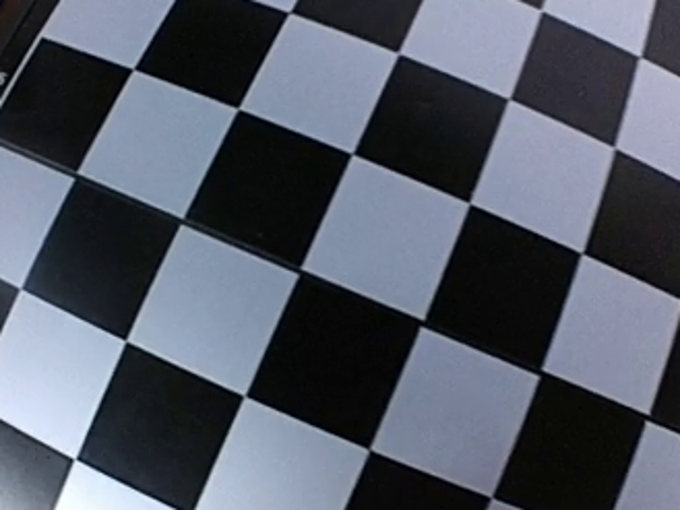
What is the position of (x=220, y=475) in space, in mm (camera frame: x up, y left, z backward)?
(-51, 28, -156)

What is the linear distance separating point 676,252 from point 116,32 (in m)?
0.162

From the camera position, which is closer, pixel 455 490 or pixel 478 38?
pixel 455 490

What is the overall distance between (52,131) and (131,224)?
0.035 meters

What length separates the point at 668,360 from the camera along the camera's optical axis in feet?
0.542

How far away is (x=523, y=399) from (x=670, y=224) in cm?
6.3

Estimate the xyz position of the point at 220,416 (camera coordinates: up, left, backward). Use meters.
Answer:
(-0.037, 0.028, -0.159)

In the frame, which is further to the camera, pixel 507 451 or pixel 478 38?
pixel 478 38

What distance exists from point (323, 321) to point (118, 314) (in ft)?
0.162

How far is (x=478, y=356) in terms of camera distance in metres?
0.164

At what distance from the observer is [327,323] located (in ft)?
0.539

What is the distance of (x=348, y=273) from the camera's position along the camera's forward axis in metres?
0.167

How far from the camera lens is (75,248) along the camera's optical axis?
0.166m

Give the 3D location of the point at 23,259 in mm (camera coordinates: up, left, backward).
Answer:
(-1, 80, -165)

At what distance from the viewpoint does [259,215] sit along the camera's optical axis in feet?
0.556

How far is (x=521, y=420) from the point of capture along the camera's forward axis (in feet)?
0.527

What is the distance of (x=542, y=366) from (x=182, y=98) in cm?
11.3

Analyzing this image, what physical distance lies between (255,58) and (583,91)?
0.291 ft

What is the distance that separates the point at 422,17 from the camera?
18.3 cm

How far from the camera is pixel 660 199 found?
17.5 cm
